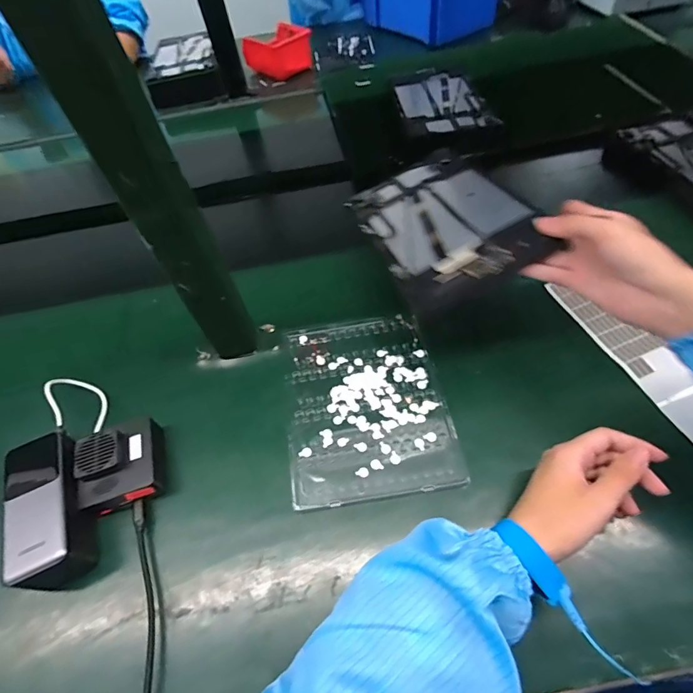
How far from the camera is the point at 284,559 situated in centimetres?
36.7

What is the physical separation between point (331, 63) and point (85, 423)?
0.95 metres

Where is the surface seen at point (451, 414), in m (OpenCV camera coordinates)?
(0.110, 0.072, 0.430)

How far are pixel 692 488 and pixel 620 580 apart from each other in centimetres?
14.9

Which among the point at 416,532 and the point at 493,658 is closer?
the point at 493,658

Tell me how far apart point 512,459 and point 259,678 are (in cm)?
29.4

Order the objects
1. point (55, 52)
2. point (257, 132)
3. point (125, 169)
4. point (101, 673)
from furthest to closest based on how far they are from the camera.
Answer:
point (257, 132), point (101, 673), point (125, 169), point (55, 52)

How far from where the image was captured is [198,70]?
2.929 feet

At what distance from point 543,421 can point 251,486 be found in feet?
1.03

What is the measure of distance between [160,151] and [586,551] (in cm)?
47.2

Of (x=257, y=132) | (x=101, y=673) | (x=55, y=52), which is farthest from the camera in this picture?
(x=257, y=132)

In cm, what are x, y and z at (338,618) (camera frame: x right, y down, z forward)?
(-0.6, 19.5, 29.5)

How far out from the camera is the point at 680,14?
105.0 cm

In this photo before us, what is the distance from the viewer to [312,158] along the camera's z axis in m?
1.04

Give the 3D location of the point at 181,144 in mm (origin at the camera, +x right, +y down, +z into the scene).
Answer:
(-387, -473, 959)

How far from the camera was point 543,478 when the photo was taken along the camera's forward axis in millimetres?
326

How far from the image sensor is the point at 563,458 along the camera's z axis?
32.9cm

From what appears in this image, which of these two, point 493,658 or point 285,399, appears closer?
point 493,658

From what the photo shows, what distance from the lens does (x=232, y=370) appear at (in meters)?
0.48

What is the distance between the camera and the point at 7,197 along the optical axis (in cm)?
120.6

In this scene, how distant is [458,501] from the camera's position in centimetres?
38.1

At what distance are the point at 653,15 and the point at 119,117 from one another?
1.49 m
